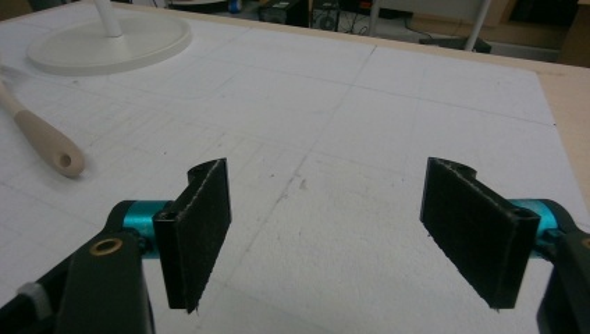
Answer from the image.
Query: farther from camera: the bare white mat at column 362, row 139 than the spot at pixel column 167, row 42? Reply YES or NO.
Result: NO
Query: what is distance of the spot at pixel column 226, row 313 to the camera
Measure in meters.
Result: 0.154 m
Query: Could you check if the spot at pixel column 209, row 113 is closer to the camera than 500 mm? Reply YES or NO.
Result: YES
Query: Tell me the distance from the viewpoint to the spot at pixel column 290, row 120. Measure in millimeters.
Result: 284 mm
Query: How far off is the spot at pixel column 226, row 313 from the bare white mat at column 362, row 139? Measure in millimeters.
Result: 174 mm
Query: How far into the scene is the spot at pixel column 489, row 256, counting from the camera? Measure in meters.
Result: 0.075 m
